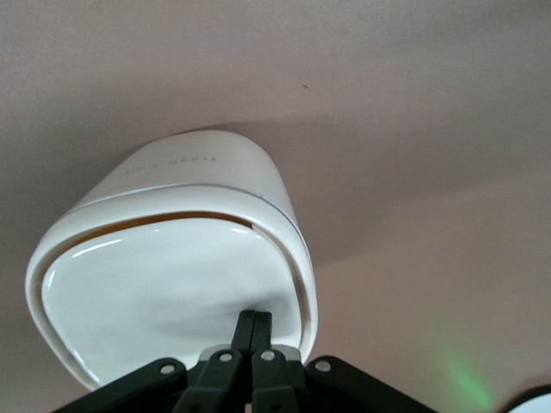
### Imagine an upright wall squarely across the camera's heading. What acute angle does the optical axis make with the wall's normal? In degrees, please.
62°

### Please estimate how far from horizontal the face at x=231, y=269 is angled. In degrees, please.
3°

